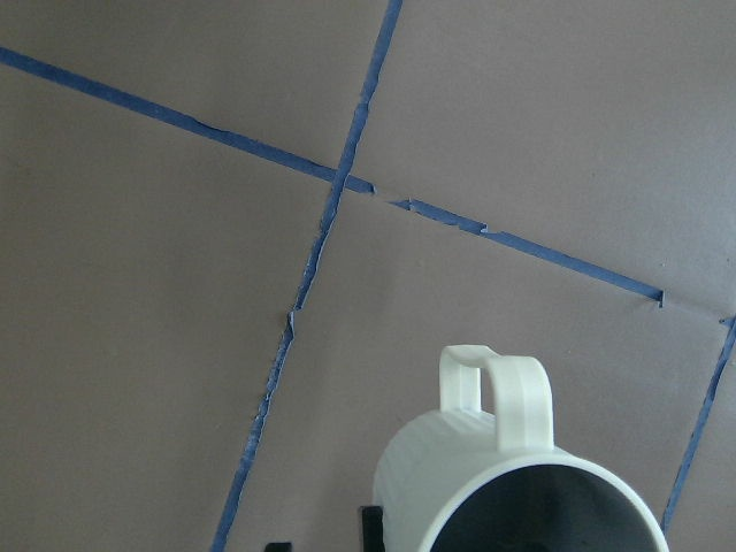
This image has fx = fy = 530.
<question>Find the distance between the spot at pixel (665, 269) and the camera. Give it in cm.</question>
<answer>47.1</answer>
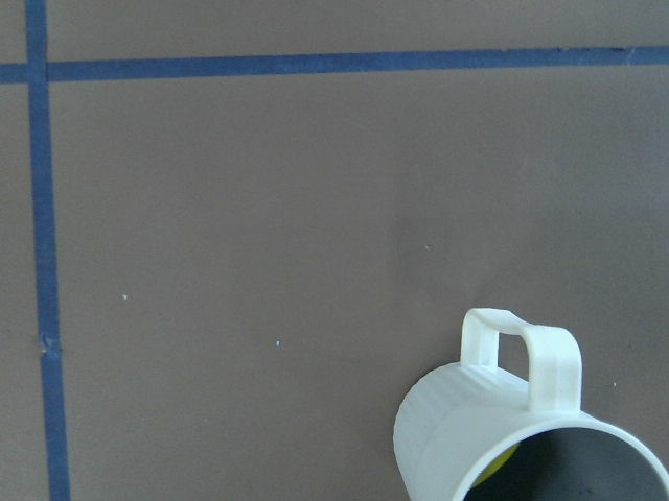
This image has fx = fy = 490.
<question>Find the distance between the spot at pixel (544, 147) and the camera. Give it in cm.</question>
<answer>25.3</answer>
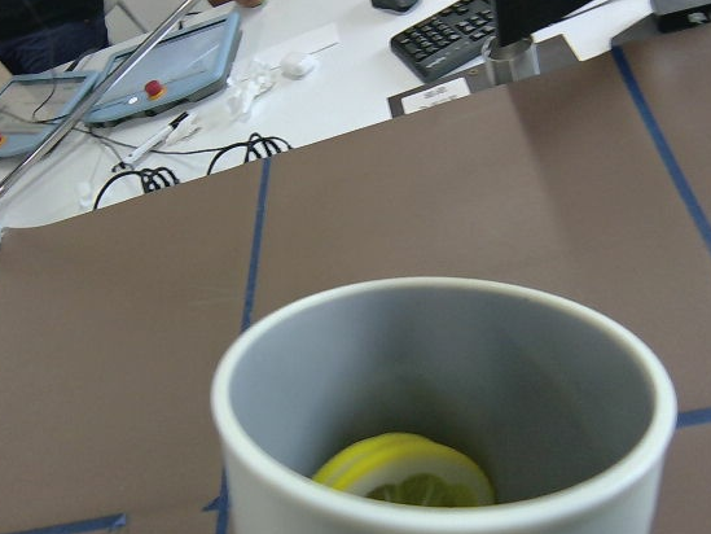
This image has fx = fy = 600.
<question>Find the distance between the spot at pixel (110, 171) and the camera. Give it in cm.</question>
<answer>101.6</answer>
